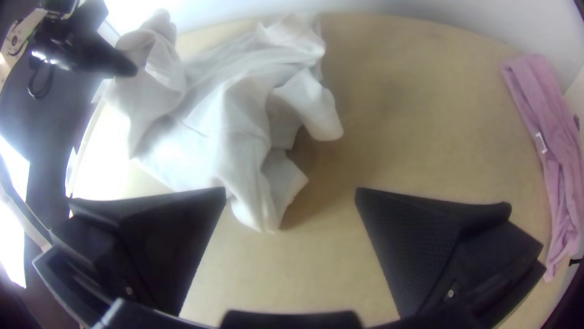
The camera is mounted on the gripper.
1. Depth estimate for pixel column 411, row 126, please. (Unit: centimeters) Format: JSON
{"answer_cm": 19.4}
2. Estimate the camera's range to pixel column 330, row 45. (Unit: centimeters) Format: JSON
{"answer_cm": 27.3}
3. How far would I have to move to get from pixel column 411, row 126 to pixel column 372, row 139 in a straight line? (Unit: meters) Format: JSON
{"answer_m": 0.046}
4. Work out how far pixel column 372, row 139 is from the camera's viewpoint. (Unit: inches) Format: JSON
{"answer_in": 8.0}
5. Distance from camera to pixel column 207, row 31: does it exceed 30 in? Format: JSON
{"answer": false}
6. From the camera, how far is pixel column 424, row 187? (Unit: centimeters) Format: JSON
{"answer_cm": 16.6}
